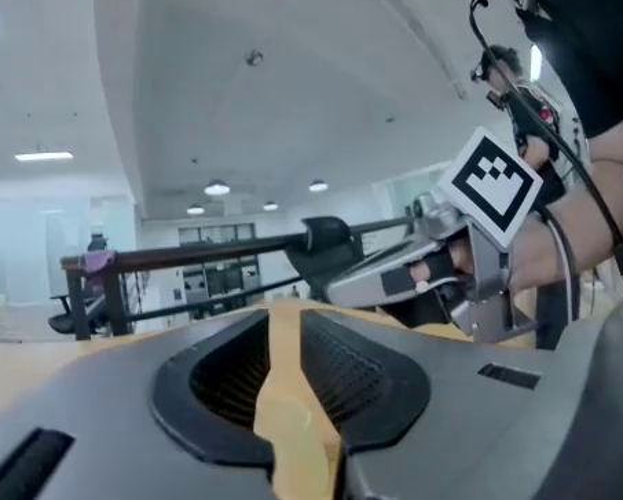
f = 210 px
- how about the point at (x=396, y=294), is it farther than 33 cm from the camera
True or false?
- False
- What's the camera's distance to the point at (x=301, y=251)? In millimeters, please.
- 995 mm
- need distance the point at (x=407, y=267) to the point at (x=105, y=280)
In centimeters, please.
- 89 cm
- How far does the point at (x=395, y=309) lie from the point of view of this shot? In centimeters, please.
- 22 cm
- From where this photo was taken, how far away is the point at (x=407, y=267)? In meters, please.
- 0.18 m
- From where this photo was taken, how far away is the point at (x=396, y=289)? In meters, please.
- 0.18 m
